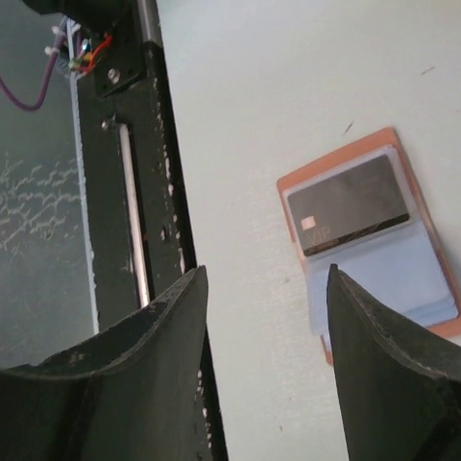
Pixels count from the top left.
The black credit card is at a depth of 31.5 cm.
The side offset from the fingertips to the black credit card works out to 6.2 cm right.
